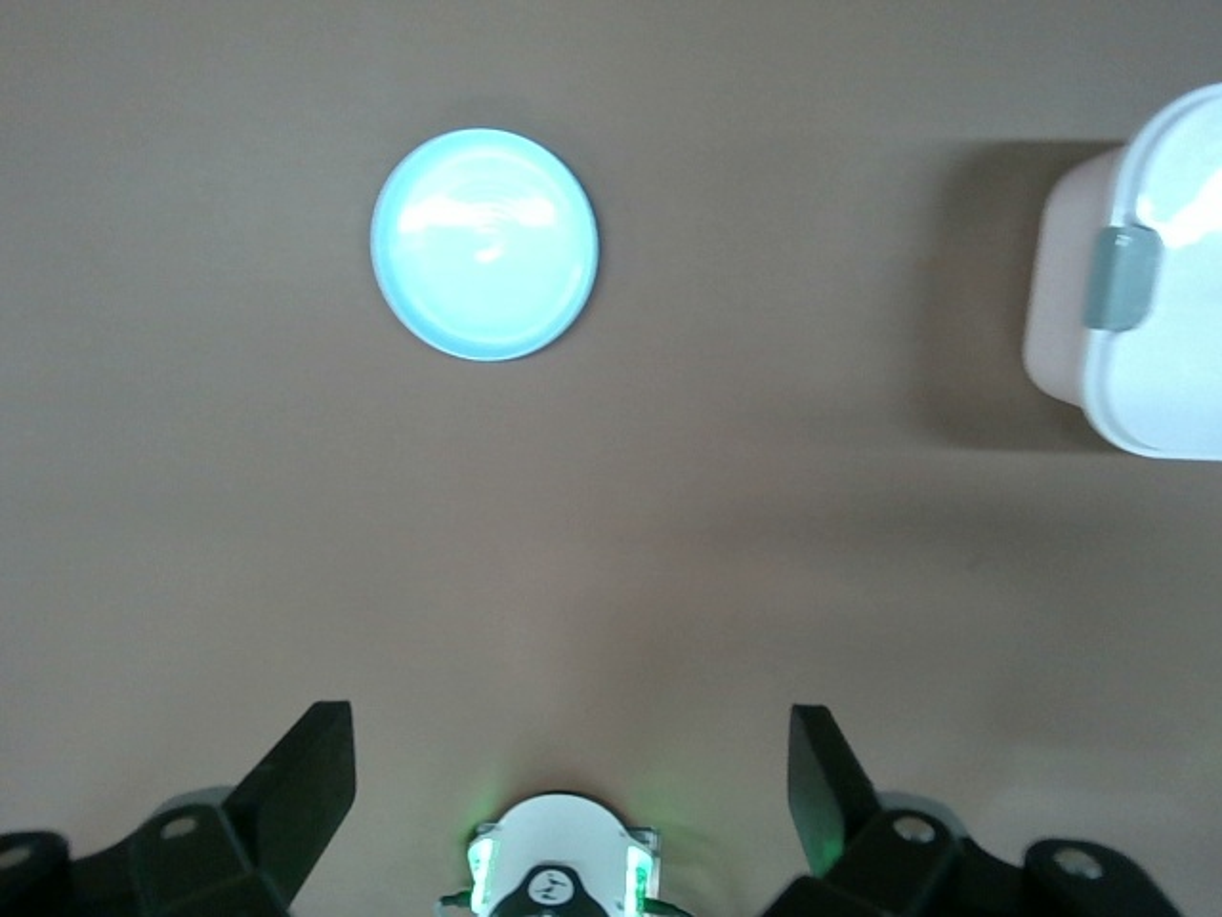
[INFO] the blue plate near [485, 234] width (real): 19cm
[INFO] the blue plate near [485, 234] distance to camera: 62cm
